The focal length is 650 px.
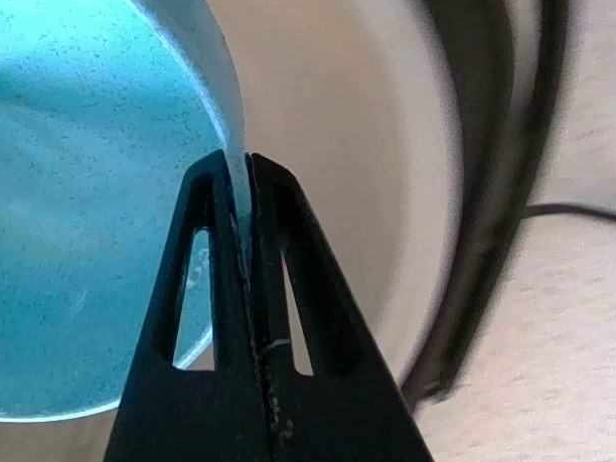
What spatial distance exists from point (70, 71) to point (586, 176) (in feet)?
1.083

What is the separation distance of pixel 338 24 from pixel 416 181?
2.26 inches

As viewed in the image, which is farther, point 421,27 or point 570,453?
point 570,453

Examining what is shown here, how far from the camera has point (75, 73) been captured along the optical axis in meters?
0.147

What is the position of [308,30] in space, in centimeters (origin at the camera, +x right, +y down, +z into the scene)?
(0.0, -6.9, 22.5)

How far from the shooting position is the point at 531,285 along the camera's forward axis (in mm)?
399

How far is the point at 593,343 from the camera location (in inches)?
15.98

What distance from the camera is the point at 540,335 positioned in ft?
1.317

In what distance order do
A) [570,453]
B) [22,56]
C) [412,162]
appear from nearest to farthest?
1. [22,56]
2. [412,162]
3. [570,453]

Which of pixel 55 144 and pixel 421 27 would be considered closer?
pixel 55 144

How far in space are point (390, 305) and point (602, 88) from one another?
0.263 metres

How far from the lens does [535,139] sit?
0.226 m

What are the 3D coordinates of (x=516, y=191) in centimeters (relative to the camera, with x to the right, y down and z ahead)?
(6.4, -1.3, 22.1)

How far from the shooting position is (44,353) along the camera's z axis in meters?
0.153

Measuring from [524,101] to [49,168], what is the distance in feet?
0.499

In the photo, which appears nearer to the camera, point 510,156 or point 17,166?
point 17,166

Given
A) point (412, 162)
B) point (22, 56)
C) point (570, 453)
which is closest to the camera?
point (22, 56)

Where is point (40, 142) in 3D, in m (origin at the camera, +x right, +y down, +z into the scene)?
(-0.068, -0.023, 0.157)

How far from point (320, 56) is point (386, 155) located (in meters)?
0.043

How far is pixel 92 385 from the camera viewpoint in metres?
0.145

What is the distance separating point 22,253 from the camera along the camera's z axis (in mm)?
161

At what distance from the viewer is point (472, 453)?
1.310ft

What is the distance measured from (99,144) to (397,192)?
9.8cm
